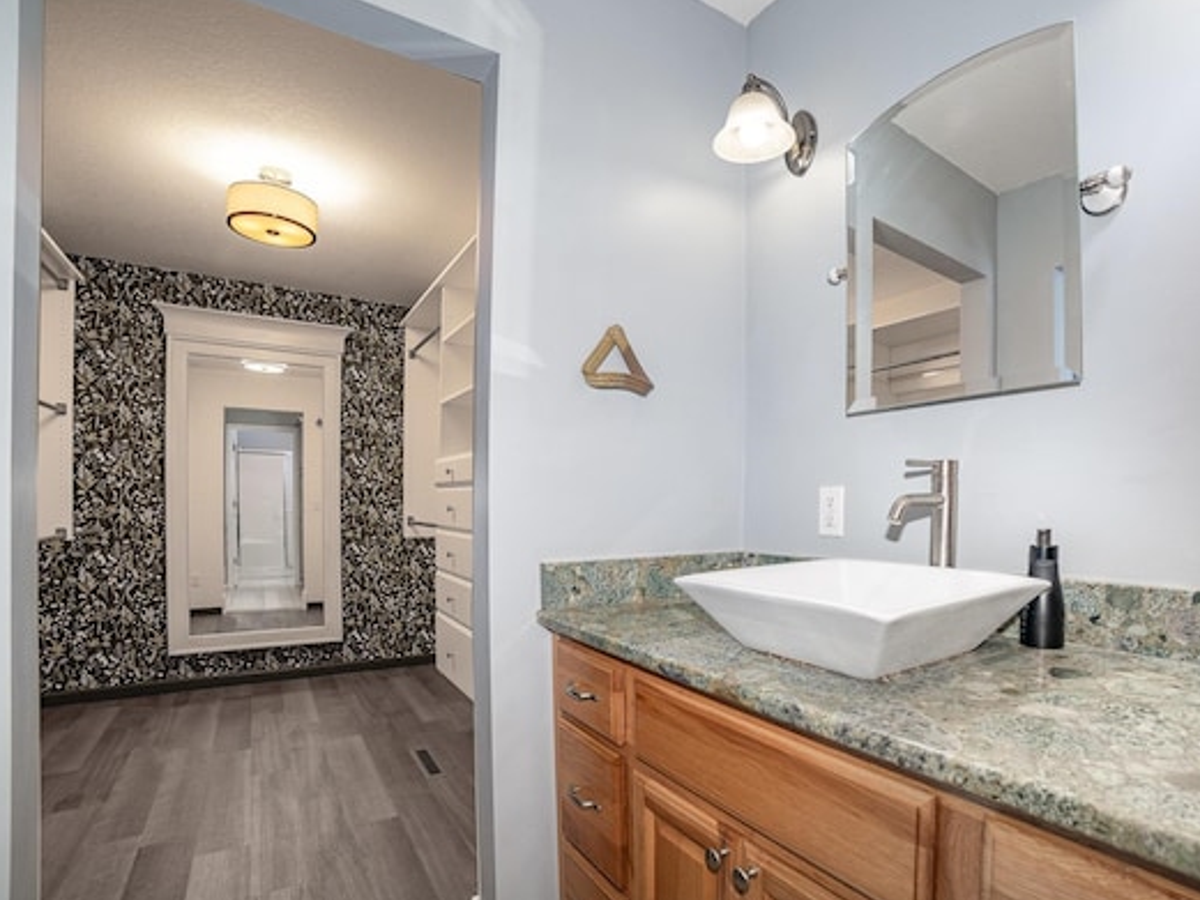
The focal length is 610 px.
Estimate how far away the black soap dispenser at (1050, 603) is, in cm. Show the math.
Opposite edges: (1046, 528), (1041, 649)
Real size: about 20.1 cm
Size in the image = sqrt((1046 - 1041)^2 + (649 - 528)^2) = 121 px
Depth = focal length * real size / size in the image = 610 * 20.1 / 121 = 101.3 cm
